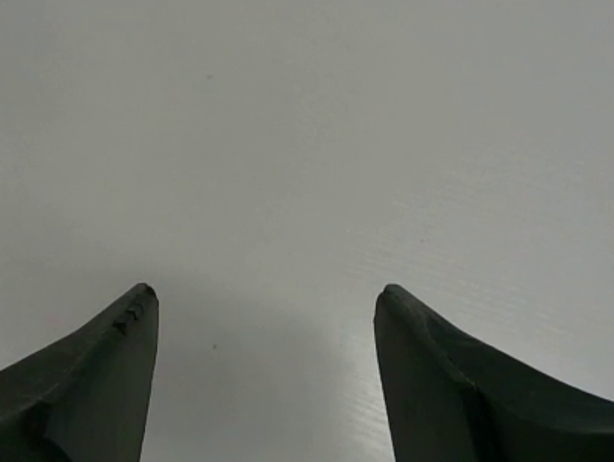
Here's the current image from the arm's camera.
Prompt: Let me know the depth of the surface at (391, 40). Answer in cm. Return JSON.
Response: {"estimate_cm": 39.6}

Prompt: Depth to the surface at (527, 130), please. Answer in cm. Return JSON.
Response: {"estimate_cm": 38.1}

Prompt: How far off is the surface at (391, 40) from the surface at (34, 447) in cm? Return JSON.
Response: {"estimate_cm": 36.9}

